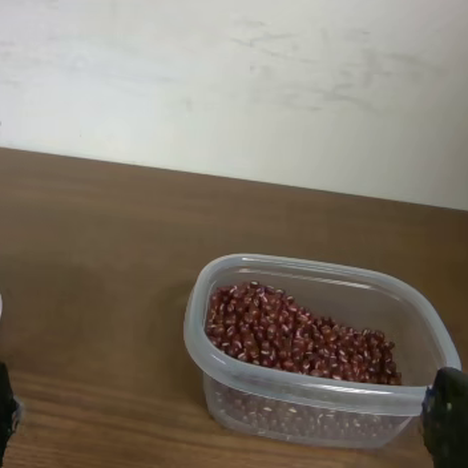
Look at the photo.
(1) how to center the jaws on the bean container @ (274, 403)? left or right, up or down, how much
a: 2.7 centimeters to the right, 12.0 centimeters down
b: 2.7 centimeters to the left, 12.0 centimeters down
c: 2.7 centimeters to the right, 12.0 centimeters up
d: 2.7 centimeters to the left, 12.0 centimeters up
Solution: a
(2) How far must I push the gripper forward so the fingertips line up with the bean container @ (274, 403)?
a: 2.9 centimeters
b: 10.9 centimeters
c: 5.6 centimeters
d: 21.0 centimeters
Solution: b
